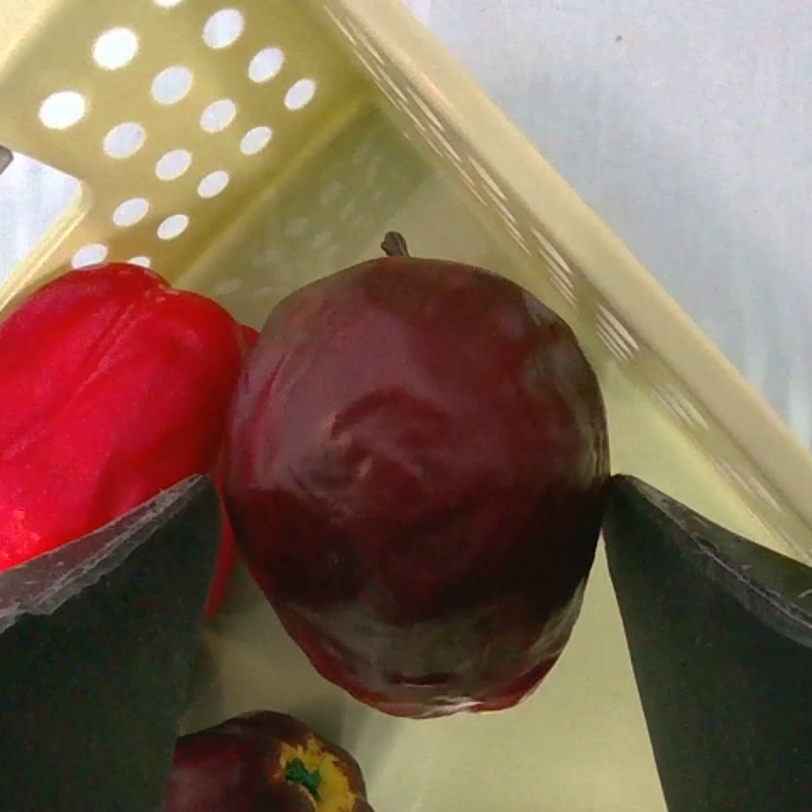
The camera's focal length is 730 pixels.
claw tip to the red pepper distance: 7.7 centimeters
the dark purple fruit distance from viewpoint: 10.9 centimeters
